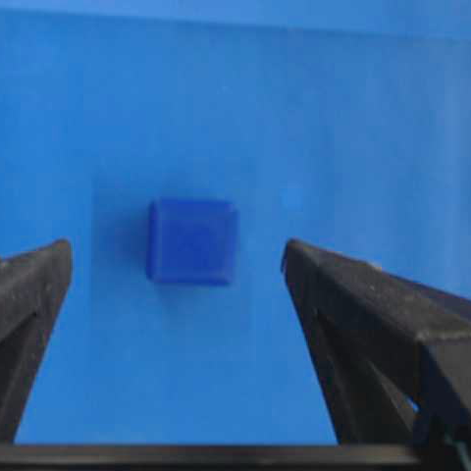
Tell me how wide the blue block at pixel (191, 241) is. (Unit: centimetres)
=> 3.9
